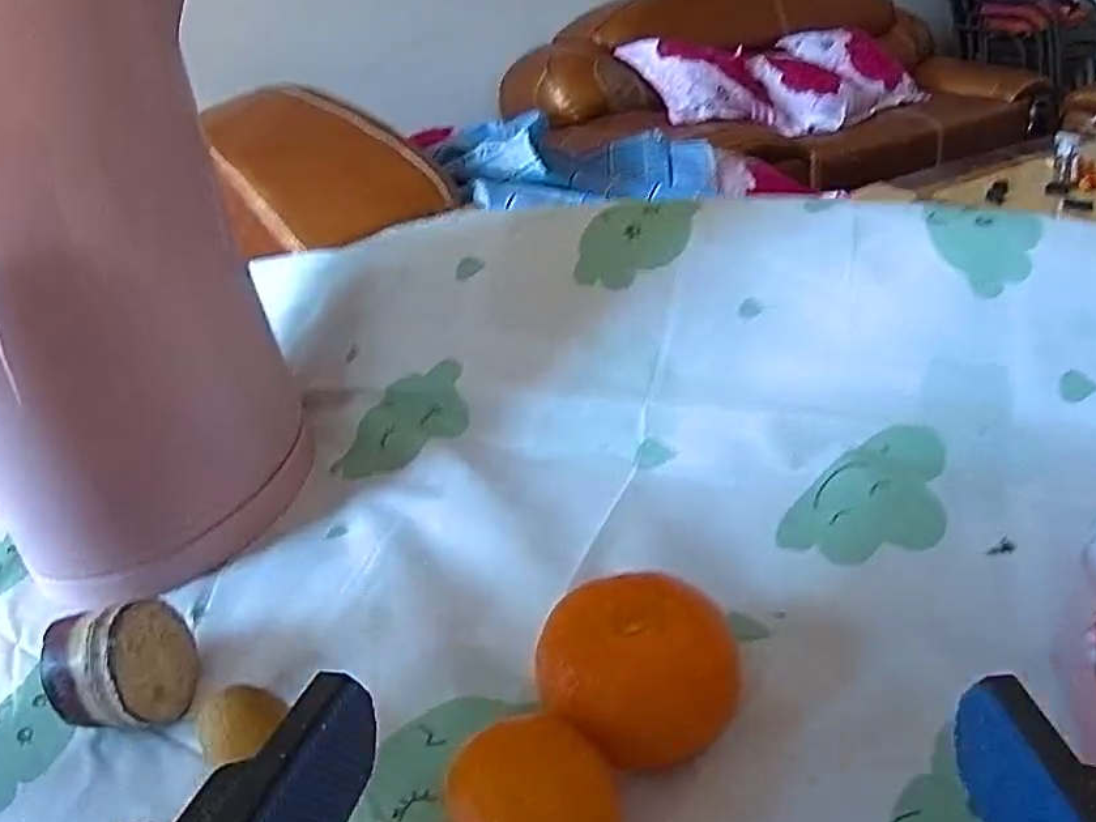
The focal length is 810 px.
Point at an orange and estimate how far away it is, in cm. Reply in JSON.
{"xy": [634, 655], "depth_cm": 16.5}
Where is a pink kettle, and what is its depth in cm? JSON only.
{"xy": [118, 395], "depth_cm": 21.6}
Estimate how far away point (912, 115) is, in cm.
253.6
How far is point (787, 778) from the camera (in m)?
0.171
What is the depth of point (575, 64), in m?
2.272
